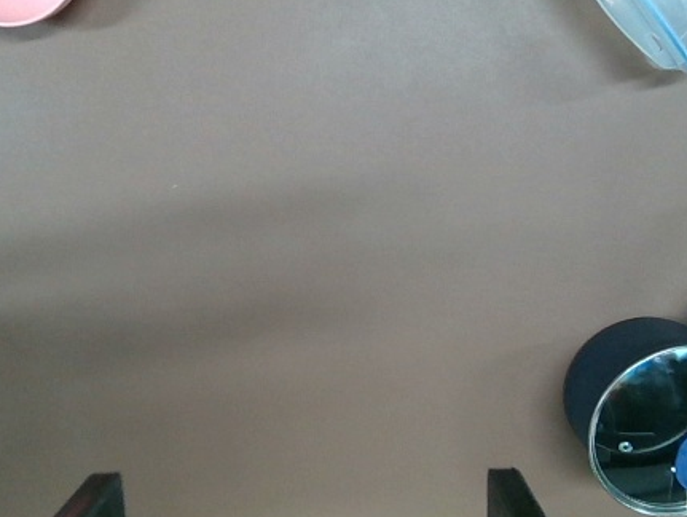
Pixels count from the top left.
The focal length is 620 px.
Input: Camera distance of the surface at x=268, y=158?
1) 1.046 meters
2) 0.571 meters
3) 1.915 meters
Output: 2) 0.571 meters
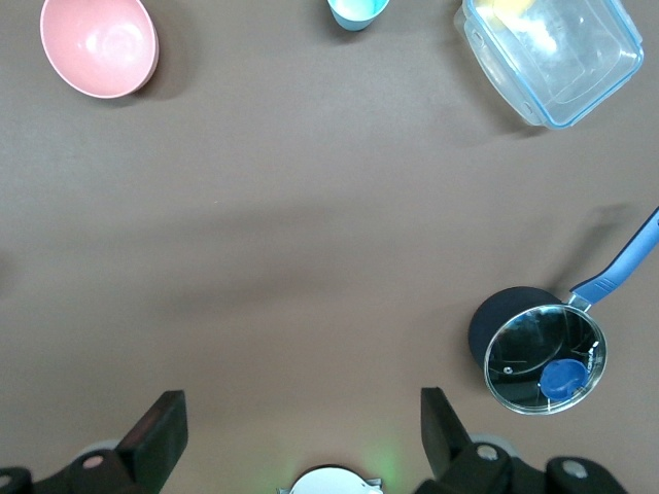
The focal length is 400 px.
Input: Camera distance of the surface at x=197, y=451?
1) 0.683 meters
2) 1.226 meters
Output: 1) 0.683 meters
